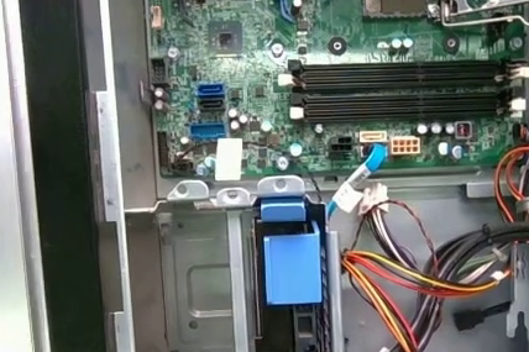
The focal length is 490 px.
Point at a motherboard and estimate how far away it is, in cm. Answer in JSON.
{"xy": [308, 54], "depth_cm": 31.5}
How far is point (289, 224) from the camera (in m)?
0.188
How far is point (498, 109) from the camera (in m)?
0.319
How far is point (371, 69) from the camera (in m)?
0.313
